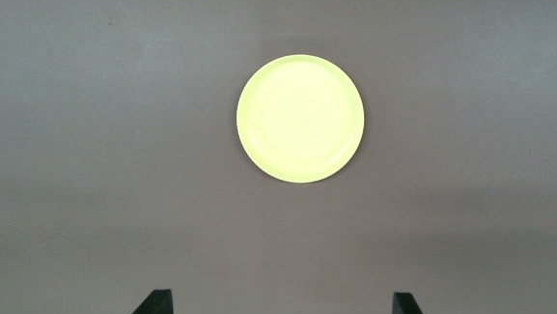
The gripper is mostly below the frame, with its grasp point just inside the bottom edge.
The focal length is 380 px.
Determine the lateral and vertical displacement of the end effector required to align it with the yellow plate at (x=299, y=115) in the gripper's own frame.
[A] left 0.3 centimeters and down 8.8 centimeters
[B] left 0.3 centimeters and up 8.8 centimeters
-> B
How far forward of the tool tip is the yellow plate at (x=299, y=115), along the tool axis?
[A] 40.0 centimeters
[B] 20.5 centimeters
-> A
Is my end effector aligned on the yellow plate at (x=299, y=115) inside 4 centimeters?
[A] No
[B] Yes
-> A
